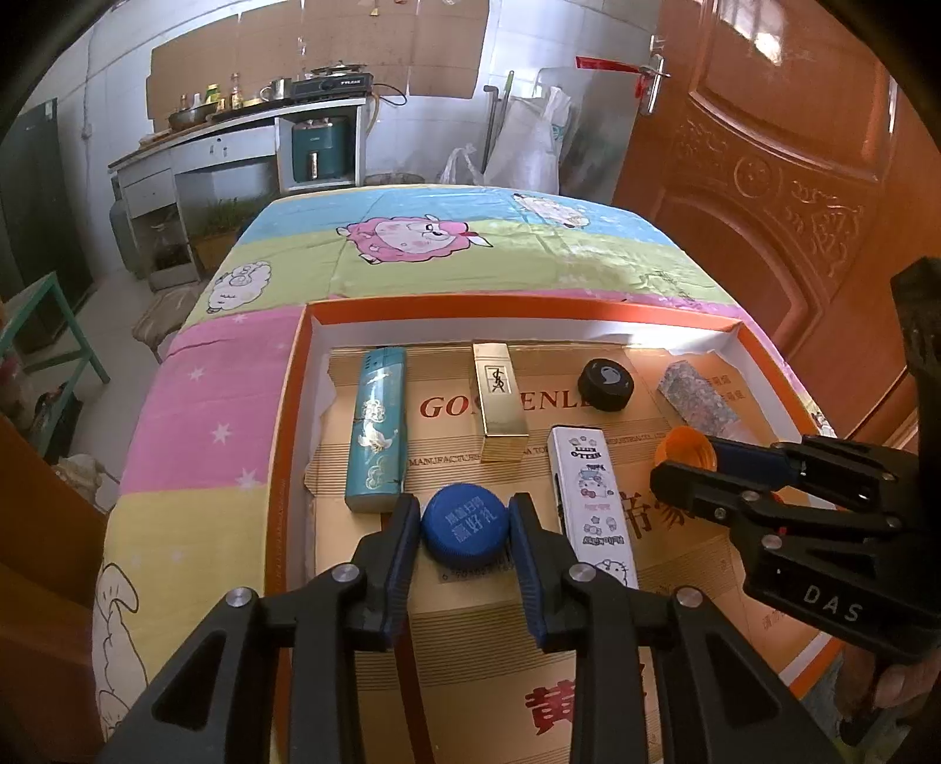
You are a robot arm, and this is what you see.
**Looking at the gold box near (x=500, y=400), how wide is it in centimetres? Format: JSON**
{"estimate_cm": 1.8}

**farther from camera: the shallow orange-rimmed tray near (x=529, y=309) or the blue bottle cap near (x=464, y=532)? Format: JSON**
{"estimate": "shallow orange-rimmed tray"}

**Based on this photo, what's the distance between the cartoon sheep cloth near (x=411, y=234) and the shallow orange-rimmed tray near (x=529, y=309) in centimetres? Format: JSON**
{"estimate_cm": 16.9}

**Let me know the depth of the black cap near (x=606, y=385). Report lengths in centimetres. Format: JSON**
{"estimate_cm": 17.4}

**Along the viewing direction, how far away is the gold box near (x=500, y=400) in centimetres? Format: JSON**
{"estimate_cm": 14.9}

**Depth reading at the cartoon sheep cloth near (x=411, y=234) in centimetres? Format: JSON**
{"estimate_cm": 29.2}

